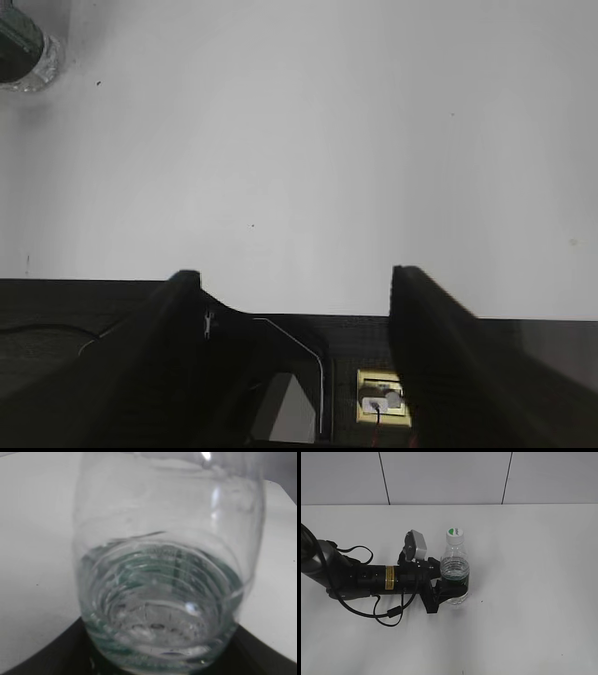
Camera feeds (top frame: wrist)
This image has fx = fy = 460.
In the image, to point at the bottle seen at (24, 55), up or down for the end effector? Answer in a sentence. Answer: From the wrist cam's viewpoint, getting the tool on the bottle seen at (24, 55) means going up.
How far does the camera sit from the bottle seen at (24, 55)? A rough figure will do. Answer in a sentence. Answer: The camera sees the bottle seen at (24, 55) at a depth of 35 cm.
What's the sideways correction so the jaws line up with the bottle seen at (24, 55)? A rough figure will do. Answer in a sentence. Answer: The TCP must translate sideways to align with the bottle seen at (24, 55), by 20 cm left.
